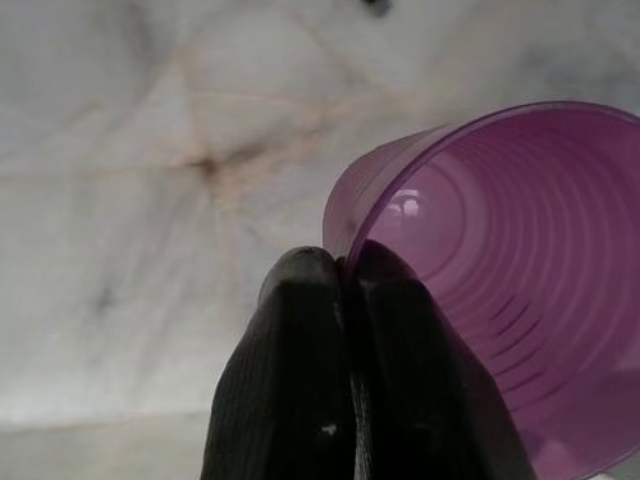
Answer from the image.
Q1. Is the spot at pixel (109, 197) nearer the camera than the spot at pixel (618, 210) is?
A1. No

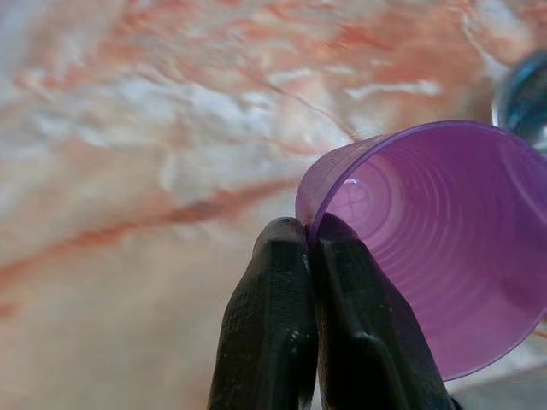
Q2. Is the spot at pixel (45, 161) nearer the camera than the spot at pixel (118, 354) is?
A2. No

